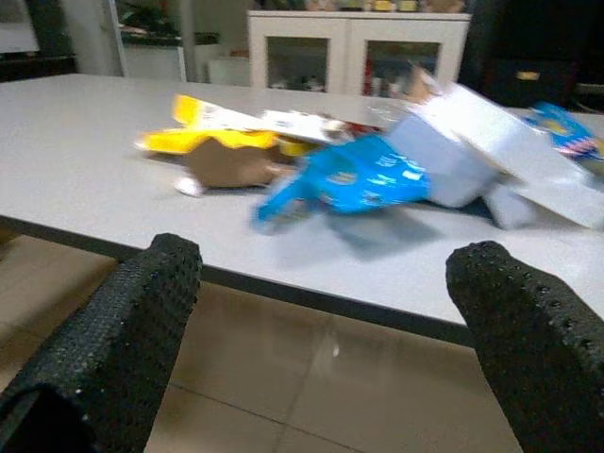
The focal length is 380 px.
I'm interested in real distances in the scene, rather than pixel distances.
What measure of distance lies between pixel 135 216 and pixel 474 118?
29.4cm

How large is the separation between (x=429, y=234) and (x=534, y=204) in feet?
0.370

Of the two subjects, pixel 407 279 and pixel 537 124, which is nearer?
pixel 407 279

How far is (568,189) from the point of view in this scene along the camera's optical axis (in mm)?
303

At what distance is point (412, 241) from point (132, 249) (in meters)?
0.209

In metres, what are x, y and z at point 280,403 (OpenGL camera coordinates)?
(-0.050, -0.456, -0.937)

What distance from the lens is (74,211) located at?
12.82 inches

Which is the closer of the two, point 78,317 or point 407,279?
point 78,317

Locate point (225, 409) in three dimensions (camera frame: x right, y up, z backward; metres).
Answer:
(-0.185, -0.462, -0.922)

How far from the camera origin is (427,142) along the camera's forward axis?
0.306 meters

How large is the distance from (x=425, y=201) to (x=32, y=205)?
1.164 feet

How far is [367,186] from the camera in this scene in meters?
0.266

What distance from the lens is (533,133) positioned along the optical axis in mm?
292

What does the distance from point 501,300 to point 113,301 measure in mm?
77

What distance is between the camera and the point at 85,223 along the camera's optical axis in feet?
1.014

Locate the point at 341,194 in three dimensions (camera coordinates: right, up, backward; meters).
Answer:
(0.028, 0.018, -0.262)

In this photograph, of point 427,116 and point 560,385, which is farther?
point 427,116

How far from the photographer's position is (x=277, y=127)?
1.243 feet

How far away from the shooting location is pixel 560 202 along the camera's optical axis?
1.017 ft

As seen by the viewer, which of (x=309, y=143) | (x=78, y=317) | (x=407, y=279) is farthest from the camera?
(x=309, y=143)

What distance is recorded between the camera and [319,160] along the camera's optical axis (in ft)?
1.020

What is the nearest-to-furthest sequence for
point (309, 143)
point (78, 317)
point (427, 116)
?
point (78, 317), point (427, 116), point (309, 143)

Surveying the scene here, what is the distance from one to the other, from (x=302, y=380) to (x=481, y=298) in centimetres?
99.6
